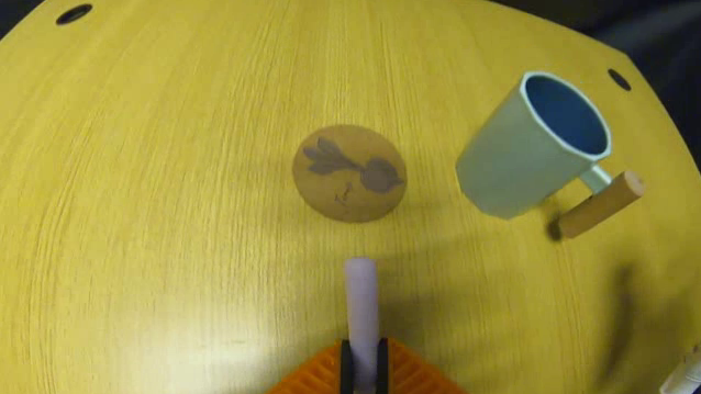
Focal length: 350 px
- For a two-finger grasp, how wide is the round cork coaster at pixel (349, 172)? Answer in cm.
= 8.3
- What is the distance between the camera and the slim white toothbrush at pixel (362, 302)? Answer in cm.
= 13.4
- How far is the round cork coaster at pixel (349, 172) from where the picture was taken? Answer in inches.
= 9.8
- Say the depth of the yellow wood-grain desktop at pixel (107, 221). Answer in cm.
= 19.1
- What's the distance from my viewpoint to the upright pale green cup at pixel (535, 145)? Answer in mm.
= 187
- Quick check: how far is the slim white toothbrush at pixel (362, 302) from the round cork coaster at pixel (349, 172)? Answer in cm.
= 13.6
